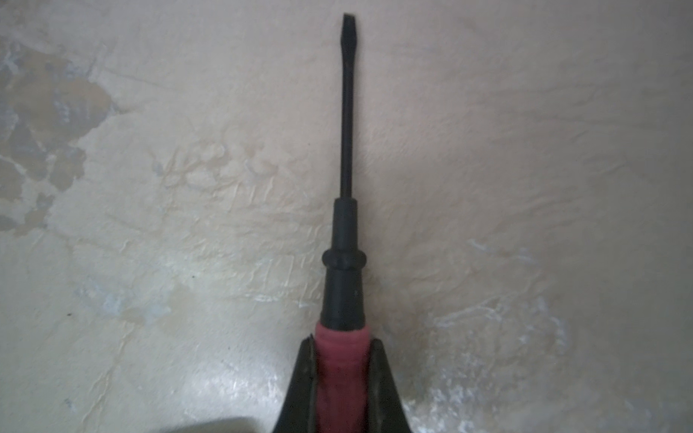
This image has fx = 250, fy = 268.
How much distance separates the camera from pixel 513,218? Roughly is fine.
10 cm

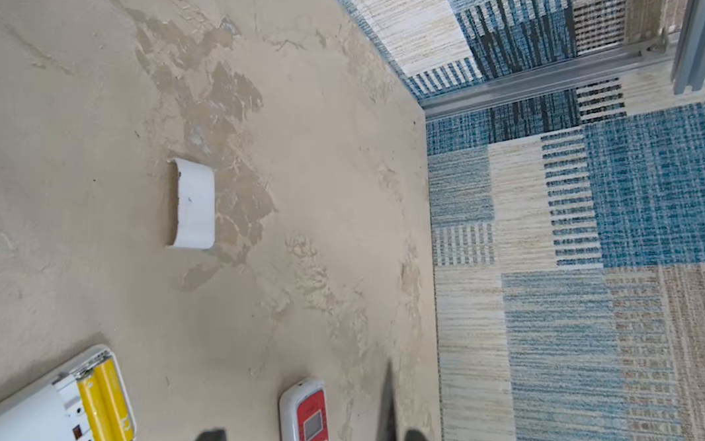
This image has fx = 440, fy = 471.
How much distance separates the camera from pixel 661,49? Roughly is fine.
70 cm

